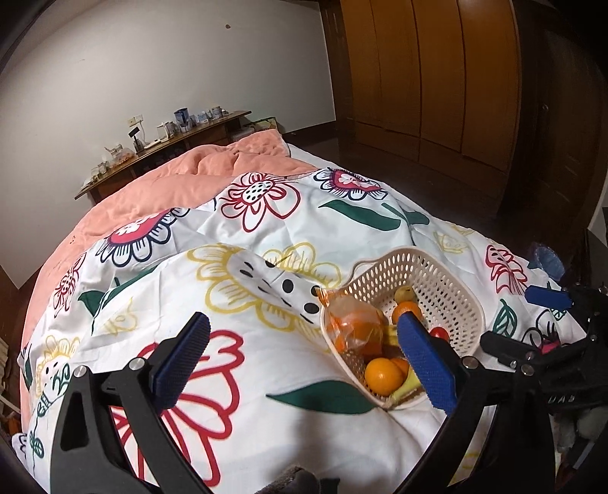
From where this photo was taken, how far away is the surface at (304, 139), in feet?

10.0 ft

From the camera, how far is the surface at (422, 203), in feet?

5.1 ft

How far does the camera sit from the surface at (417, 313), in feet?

0.9 ft

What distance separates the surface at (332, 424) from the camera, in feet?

0.4 ft

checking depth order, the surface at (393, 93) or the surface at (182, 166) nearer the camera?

the surface at (182, 166)

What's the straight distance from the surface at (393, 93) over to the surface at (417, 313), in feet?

6.4 ft

